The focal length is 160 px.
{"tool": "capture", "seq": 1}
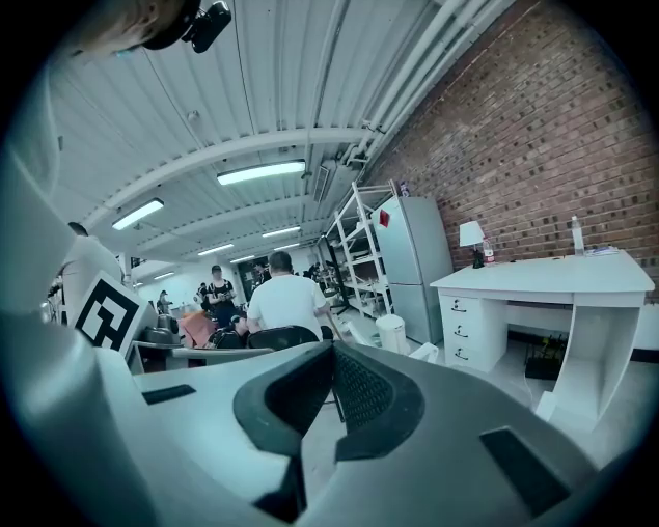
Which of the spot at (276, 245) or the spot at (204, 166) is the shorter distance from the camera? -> spot at (204, 166)
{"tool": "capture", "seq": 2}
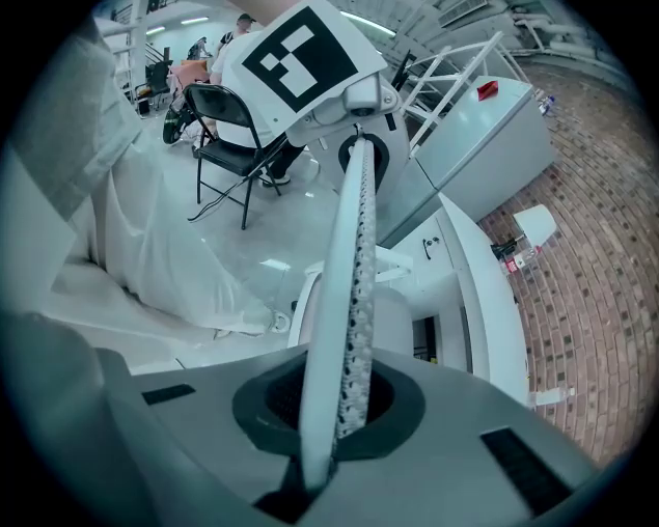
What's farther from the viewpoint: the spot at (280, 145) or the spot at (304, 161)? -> spot at (304, 161)
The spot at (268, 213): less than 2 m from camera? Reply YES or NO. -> YES
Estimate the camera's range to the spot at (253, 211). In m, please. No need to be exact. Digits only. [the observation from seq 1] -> 3.3
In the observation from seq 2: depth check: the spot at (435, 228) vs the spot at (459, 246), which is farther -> spot at (435, 228)
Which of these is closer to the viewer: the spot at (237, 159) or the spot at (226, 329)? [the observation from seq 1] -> spot at (226, 329)
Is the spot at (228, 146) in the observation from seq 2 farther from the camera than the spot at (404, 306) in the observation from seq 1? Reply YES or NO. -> NO
